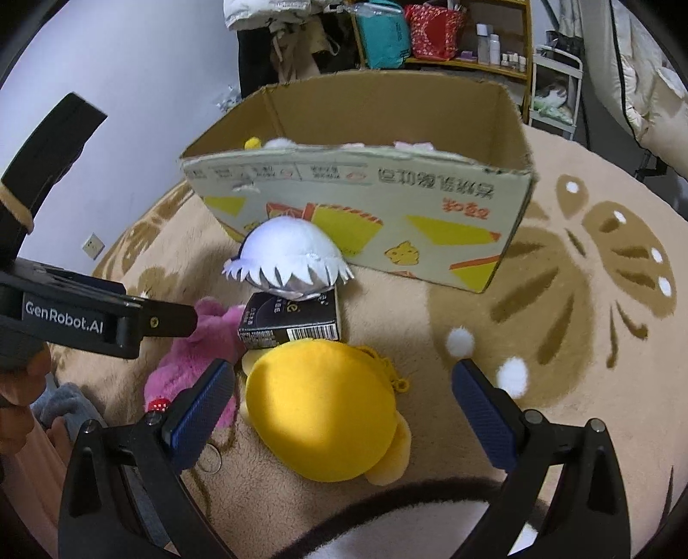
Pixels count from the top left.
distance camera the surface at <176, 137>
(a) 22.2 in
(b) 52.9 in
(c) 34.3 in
(c)
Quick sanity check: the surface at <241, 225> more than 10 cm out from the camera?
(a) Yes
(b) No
(a)
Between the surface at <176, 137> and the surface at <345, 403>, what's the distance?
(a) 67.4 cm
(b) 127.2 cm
(b)
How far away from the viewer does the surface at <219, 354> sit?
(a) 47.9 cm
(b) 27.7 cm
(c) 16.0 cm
(c)
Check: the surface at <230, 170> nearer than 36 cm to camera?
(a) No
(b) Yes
(b)
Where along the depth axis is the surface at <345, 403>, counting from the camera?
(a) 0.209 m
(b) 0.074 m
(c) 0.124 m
(c)
